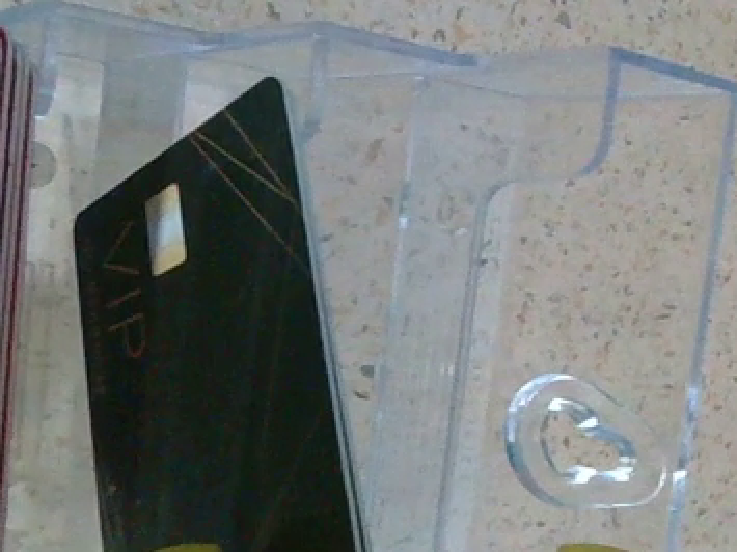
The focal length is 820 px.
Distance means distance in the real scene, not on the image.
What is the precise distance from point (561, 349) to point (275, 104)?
16.0 centimetres

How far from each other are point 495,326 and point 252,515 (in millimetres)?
134

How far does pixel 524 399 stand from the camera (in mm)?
227

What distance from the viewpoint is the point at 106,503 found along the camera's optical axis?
0.383ft

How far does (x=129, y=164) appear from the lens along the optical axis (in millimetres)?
157

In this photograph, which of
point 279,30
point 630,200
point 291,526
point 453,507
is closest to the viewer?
point 291,526

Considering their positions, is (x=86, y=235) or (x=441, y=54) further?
(x=441, y=54)

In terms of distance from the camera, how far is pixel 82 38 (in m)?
0.15

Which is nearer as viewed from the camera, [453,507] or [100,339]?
[100,339]

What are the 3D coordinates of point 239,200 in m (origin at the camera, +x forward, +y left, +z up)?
(0.097, 0.015, 0.009)

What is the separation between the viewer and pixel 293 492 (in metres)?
0.09

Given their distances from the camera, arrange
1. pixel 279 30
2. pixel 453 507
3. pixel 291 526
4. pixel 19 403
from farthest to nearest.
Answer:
1. pixel 453 507
2. pixel 279 30
3. pixel 19 403
4. pixel 291 526

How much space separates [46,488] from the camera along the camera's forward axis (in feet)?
0.51

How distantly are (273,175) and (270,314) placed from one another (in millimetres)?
16

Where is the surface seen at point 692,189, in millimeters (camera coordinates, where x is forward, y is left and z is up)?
(260, -104, 28)

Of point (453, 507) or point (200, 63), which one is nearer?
point (200, 63)

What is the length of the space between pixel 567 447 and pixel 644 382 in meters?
0.04

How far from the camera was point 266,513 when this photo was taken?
9.1cm

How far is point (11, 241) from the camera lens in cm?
9.8

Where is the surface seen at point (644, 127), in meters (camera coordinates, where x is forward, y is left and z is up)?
(0.243, -0.083, 0.044)

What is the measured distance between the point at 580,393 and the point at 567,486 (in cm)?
2.9

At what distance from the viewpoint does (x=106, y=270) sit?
12.1 centimetres

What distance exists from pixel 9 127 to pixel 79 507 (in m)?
0.09
